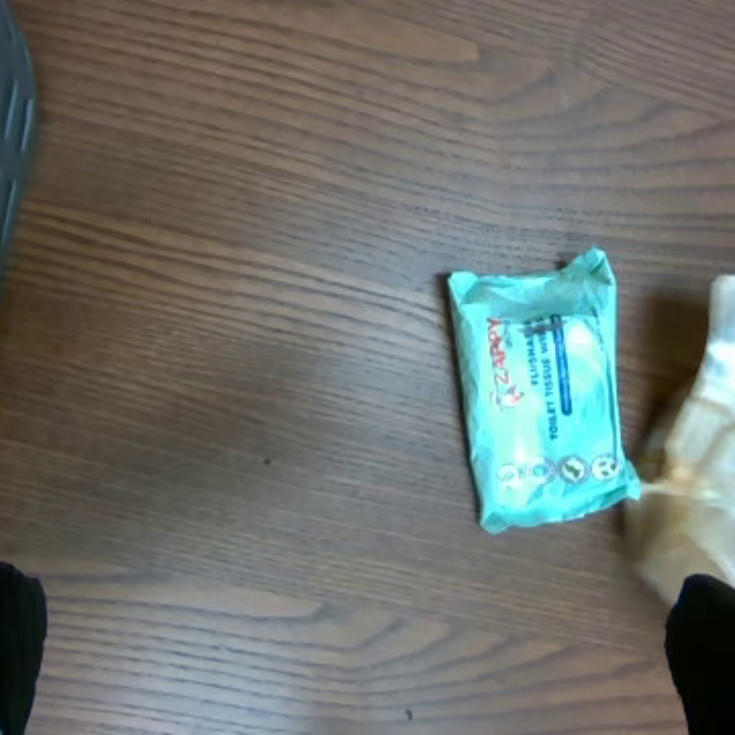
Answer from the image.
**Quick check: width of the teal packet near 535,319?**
~7.0 centimeters

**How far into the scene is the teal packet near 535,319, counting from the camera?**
~31.0 centimeters

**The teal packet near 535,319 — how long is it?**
~12.0 centimeters

